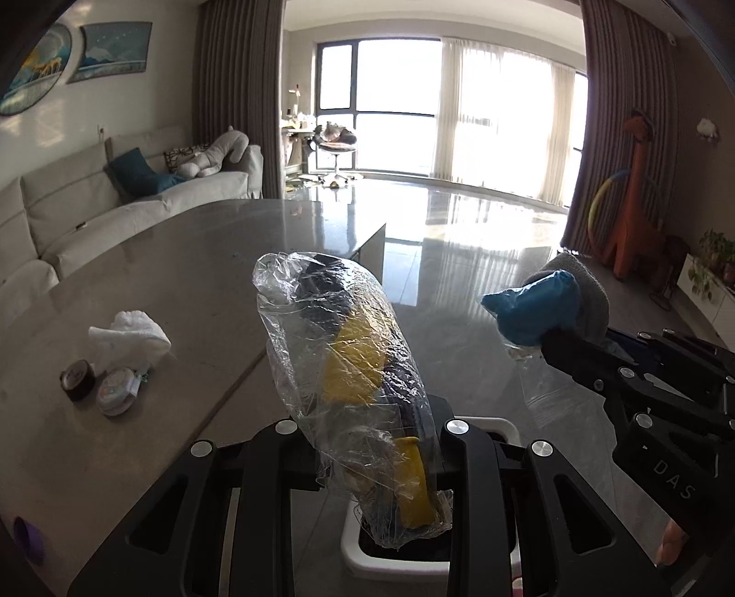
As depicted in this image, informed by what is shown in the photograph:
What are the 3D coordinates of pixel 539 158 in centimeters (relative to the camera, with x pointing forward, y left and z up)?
(271.4, -215.4, 188.9)

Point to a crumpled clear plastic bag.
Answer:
(340, 349)

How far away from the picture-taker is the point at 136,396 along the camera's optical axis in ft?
0.601

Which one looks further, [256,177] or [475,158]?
[475,158]

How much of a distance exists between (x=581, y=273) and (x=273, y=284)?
141mm

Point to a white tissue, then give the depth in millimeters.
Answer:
(131, 338), 200 millimeters

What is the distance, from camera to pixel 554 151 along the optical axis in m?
2.578

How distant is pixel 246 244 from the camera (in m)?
0.467

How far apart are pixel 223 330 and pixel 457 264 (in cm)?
128.2

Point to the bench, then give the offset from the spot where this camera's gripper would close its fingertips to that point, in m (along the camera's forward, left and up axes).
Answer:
(184, 257), offset (0.295, 0.330, 0.125)

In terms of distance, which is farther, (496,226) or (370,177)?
(370,177)

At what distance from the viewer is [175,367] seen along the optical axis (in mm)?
220

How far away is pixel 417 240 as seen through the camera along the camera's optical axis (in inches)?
64.39

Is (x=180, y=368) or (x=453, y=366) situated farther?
(x=453, y=366)

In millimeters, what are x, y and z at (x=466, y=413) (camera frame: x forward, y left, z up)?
(630, -241, -258)

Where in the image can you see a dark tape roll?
(77, 379)

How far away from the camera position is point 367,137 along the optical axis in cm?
335.0

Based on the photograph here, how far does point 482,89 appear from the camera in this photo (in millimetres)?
2471

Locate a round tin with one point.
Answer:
[115,391]

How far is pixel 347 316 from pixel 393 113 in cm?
394.8

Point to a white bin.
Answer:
[501, 430]

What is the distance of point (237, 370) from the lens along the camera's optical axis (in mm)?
226

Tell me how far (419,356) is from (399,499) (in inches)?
30.15
